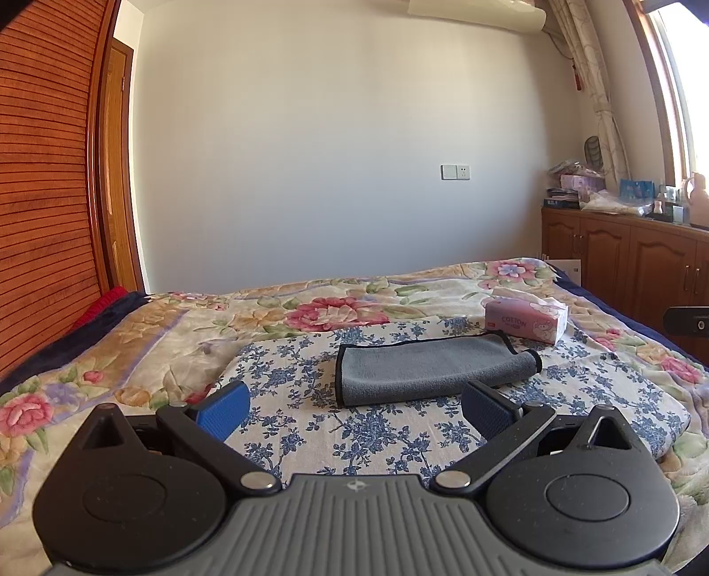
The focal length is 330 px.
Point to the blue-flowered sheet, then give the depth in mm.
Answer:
(310, 426), 383 mm

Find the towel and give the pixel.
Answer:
[432,370]

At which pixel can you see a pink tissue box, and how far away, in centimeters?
[525, 319], 55.7 centimeters

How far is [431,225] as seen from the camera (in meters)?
1.802

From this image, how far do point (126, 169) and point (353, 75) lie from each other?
144.8 cm

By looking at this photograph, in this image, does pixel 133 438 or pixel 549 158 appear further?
pixel 549 158

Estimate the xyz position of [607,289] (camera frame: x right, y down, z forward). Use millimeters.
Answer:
(1222, -84, 1278)

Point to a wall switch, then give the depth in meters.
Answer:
[452,172], 1.713 meters

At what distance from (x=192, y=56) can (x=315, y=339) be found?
1.972 meters

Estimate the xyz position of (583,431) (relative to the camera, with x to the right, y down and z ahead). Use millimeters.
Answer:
(63, 35, 71)

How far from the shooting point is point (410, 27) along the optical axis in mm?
1418

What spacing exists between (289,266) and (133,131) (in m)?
1.378

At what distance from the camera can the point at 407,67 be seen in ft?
4.945

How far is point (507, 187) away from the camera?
1.745 meters

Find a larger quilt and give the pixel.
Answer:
(328,310)

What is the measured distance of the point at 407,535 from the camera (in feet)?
0.150

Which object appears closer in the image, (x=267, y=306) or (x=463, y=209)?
(x=267, y=306)

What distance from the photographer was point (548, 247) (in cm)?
177.5

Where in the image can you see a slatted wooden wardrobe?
(44, 177)

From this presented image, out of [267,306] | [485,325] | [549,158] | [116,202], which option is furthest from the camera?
[549,158]

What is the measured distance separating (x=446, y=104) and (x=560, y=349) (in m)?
1.647

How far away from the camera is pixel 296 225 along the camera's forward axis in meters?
1.764

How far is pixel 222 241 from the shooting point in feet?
5.775
